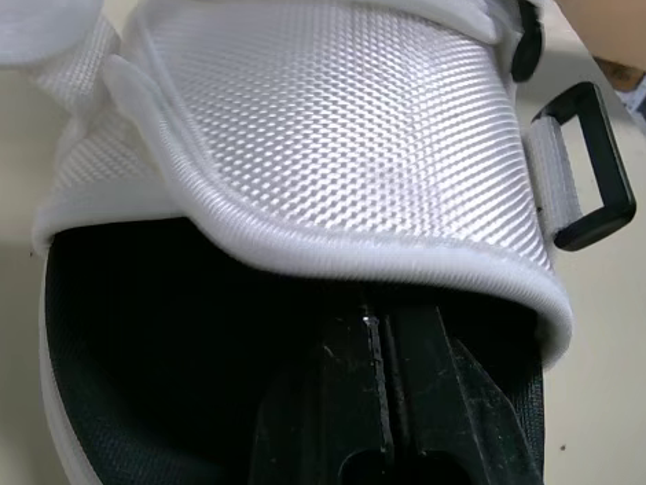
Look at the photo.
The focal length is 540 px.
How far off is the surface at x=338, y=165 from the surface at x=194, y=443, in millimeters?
47
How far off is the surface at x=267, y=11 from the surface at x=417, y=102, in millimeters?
32
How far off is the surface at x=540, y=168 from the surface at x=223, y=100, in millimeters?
64
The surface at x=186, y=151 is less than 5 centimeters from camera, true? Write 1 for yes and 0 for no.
0
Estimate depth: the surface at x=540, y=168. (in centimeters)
10.9
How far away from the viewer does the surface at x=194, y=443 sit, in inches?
3.2
